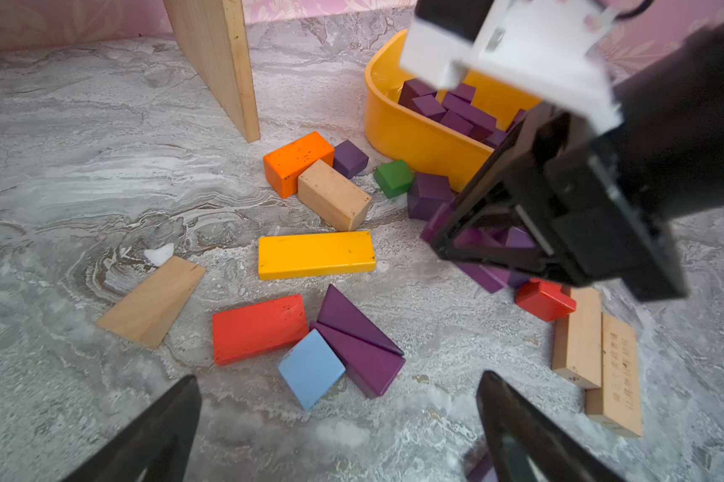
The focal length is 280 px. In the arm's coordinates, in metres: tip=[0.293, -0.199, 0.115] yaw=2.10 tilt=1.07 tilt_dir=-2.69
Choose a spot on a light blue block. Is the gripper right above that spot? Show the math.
Light blue block: at (310, 368)
Spot straight below the gripper: (321, 403)
Offset right in the picture: about -0.008 m
Offset up in the picture: about 0.016 m
Picture right, in the arm's axes = (cos(yaw), sin(yaw)) = (cos(2.10), sin(2.10)) = (-0.505, 0.863)
Picture up, in the arm's axes = (-sin(yaw), cos(yaw)) = (-0.863, -0.505)
Move = offset right * picture right + offset up * picture up = -0.008 * (-0.505, 0.863) + 0.016 * (-0.863, -0.505) = (-0.010, -0.015) m
Target = tip + move = (0.293, -0.199) + (-0.010, -0.015) = (0.283, -0.214) m
Distance to move = sqrt((-0.010)^2 + (-0.015)^2) = 0.018 m
Lined up (within 0.02 m)? 0.018 < 0.02, so yes
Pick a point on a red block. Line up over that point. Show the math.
Red block: at (259, 327)
Spot straight below the gripper: (321, 403)
Offset right in the picture: about -0.042 m
Offset up in the picture: about 0.041 m
Picture right, in the arm's axes = (cos(yaw), sin(yaw)) = (cos(2.10), sin(2.10)) = (-0.505, 0.863)
Picture up, in the arm's axes = (-sin(yaw), cos(yaw)) = (-0.863, -0.505)
Move = offset right * picture right + offset up * picture up = -0.042 * (-0.505, 0.863) + 0.041 * (-0.863, -0.505) = (-0.014, -0.057) m
Target = tip + move = (0.293, -0.199) + (-0.014, -0.057) = (0.279, -0.256) m
Distance to move = sqrt((-0.014)^2 + (-0.057)^2) = 0.059 m
Lined up already (within 0.02 m)? 0.059 >= 0.02, so no
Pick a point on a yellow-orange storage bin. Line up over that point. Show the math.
Yellow-orange storage bin: at (411, 140)
Spot straight below the gripper: (321, 403)
Offset right in the picture: about 0.076 m
Offset up in the picture: about 0.197 m
Picture right, in the arm's axes = (cos(yaw), sin(yaw)) = (cos(2.10), sin(2.10)) = (-0.505, 0.863)
Picture up, in the arm's axes = (-sin(yaw), cos(yaw)) = (-0.863, -0.505)
Move = offset right * picture right + offset up * picture up = 0.076 * (-0.505, 0.863) + 0.197 * (-0.863, -0.505) = (-0.208, -0.034) m
Target = tip + move = (0.293, -0.199) + (-0.208, -0.034) = (0.085, -0.233) m
Distance to move = sqrt((-0.208)^2 + (-0.034)^2) = 0.211 m
Lined up already (within 0.02 m)? 0.211 >= 0.02, so no
